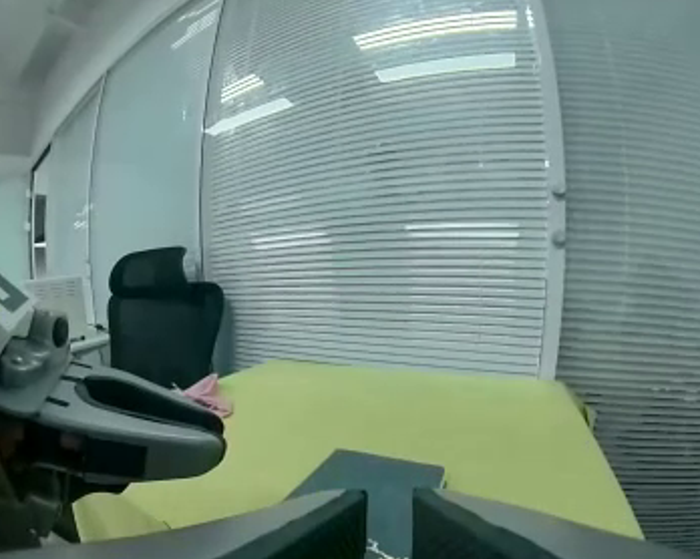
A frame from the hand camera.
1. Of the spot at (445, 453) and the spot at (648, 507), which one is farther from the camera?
the spot at (648, 507)
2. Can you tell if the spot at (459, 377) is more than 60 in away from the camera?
no
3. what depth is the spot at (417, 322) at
around 27.7 in
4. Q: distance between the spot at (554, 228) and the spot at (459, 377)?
around 15.3 in
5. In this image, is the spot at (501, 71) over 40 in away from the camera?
no
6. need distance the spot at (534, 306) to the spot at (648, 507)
around 26.2 in
